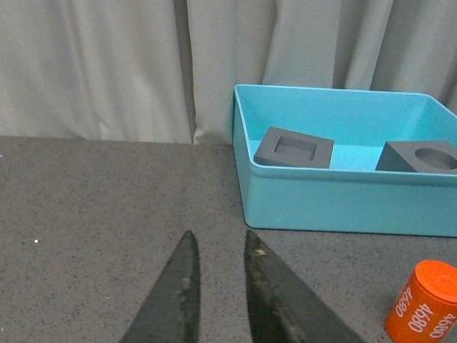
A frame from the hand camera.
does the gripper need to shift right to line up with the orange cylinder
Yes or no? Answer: yes
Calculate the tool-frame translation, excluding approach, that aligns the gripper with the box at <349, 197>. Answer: Shift 7 in to the right and 7 in down.
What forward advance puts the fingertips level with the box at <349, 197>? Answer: 12 in in the pointing direction.
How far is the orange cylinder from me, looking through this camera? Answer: Maybe 13 in.
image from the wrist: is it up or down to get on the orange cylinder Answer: Move down in the image.
